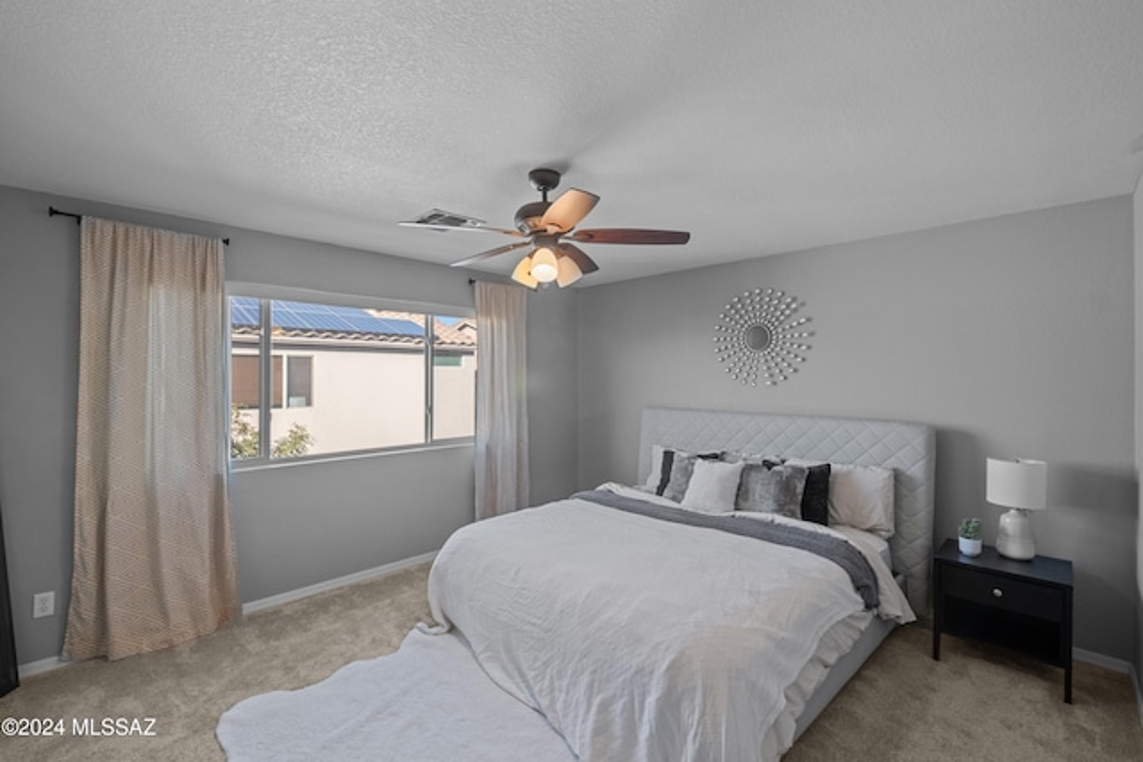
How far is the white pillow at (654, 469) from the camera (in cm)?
425.0
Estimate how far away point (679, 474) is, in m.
3.721
